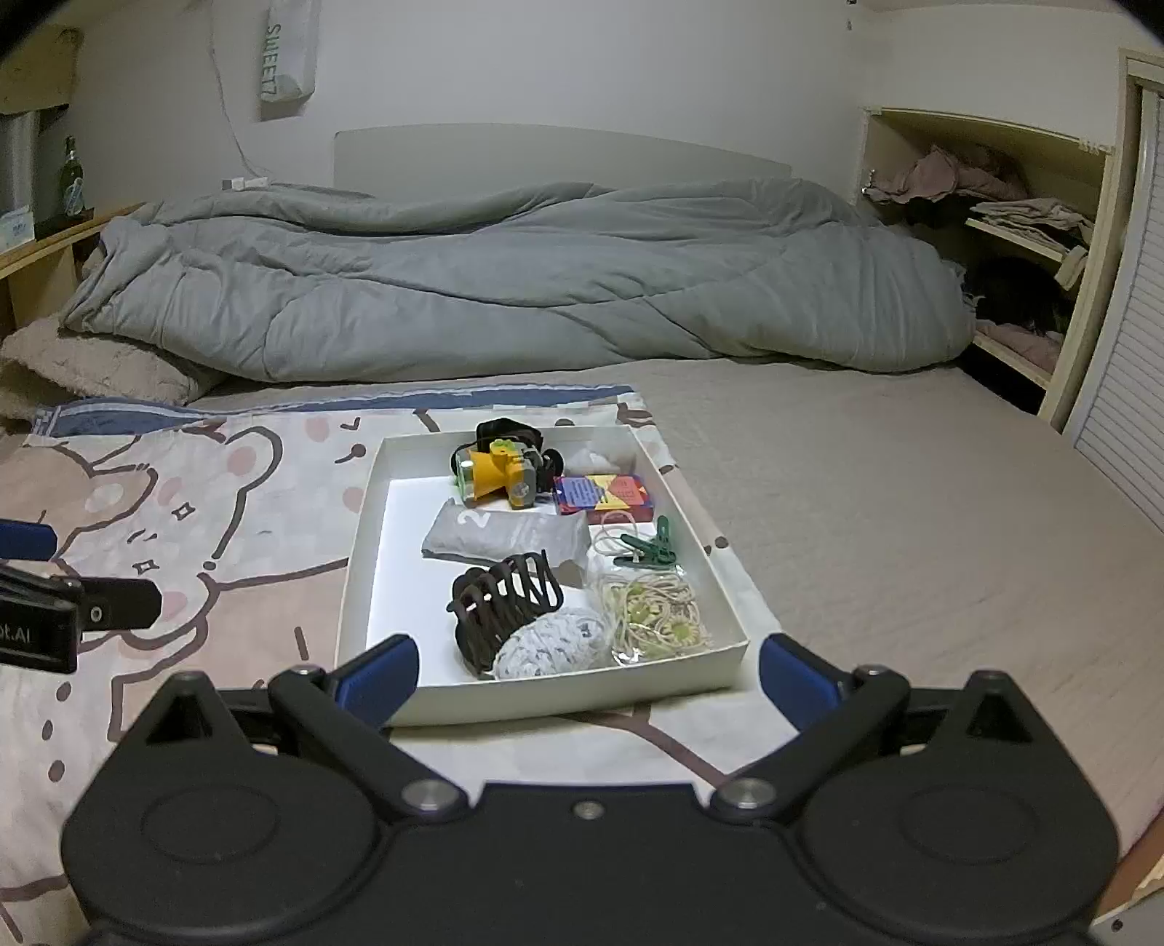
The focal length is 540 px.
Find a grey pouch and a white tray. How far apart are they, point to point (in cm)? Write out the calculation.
Grey pouch: pixel (463, 533), depth ≈ 46.5 cm
White tray: pixel (398, 589), depth ≈ 42.6 cm
Difference in the image plane ≈ 6.6 cm
Depth difference = 46.5 − 42.6 = 3.9 cm
Straight-line distance = √(difference in the image plane² + depth difference²) = √(6.6² + 3.9²) = 7.7 cm
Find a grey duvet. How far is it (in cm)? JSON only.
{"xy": [281, 284], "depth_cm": 74.1}
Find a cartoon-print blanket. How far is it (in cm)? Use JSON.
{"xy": [240, 510], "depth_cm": 49.1}
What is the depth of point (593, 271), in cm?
82.2
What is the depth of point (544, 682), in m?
0.314
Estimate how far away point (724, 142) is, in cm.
114.9
